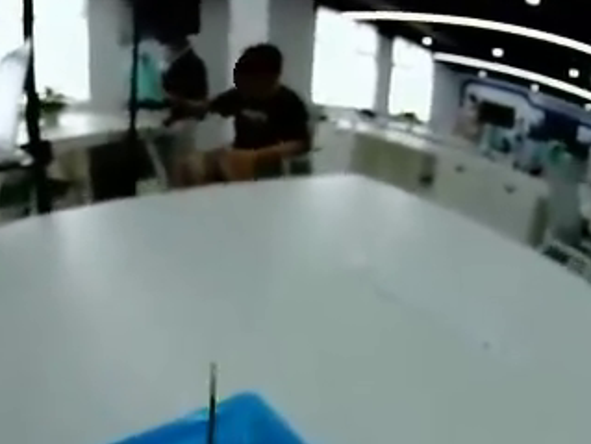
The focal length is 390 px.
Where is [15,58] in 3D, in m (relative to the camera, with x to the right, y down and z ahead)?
(-0.548, -0.386, 0.624)

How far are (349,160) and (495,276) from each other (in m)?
2.327

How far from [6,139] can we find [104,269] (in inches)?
16.96

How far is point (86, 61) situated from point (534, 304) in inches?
158.37

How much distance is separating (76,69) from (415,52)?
4717 mm

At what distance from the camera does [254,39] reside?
334.0 cm

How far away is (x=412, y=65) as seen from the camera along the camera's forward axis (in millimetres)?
5561

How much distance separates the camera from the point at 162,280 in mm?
468

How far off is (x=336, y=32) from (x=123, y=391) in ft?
16.546

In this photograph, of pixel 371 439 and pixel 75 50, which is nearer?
pixel 371 439

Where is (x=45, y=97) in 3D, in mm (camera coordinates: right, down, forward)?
(-1752, -1028, 2380)

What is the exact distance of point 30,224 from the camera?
596mm

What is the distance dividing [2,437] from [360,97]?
536.4cm

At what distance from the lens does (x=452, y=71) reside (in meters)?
5.838

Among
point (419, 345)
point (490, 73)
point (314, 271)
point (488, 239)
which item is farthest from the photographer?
point (490, 73)

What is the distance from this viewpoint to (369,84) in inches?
202.28

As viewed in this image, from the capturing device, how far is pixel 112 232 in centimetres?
59.6

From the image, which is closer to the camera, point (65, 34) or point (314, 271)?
point (314, 271)

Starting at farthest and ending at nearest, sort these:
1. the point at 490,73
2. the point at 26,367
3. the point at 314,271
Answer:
the point at 490,73, the point at 314,271, the point at 26,367

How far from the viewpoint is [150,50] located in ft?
5.713

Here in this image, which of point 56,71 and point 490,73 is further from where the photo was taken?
point 490,73

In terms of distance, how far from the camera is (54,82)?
10.293ft

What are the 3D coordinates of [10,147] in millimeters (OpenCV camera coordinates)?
(-535, -176, 608)
